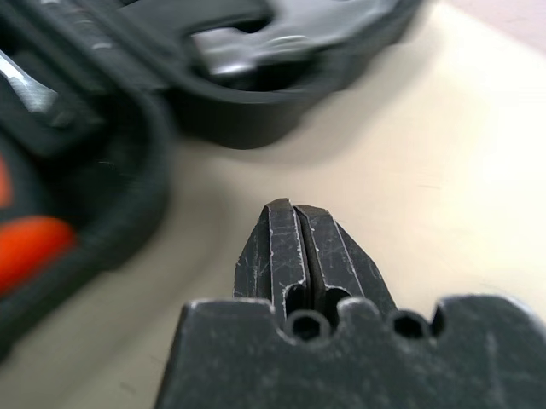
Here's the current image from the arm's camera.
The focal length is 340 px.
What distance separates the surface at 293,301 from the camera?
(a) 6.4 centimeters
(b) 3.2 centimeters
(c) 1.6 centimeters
a
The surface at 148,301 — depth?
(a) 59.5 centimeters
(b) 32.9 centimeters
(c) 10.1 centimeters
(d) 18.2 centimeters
c
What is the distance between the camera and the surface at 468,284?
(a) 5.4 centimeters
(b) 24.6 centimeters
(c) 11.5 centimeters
c
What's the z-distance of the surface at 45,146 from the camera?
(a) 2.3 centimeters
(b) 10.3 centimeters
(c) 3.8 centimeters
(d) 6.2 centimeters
b
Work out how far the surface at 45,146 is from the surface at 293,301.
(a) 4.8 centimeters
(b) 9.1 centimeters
b
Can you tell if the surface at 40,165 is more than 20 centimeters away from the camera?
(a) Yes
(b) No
b
